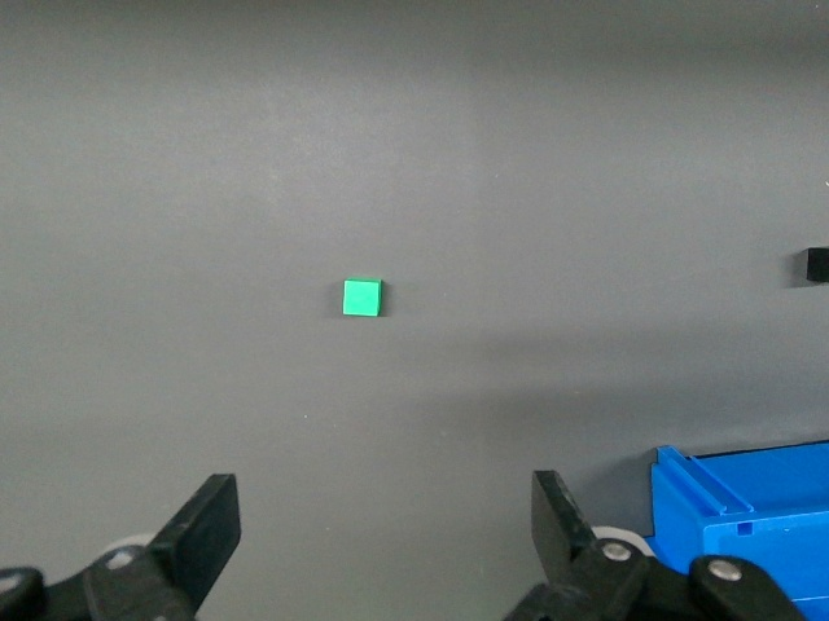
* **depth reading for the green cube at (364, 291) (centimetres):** 51.8
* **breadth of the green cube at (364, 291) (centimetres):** 3.8
